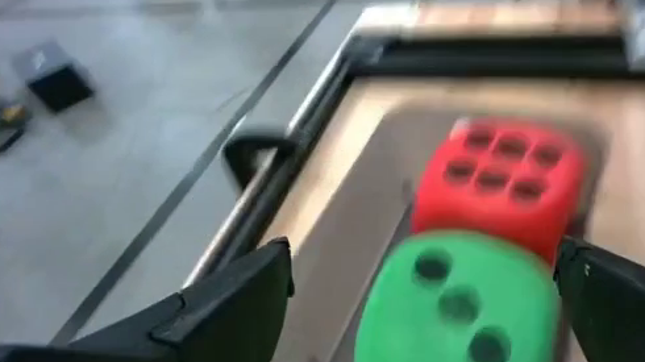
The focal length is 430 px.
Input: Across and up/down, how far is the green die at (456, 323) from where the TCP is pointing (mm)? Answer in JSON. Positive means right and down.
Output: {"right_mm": 18, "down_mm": 58}
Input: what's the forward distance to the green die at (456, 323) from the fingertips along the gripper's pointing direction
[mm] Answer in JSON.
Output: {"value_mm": 46}
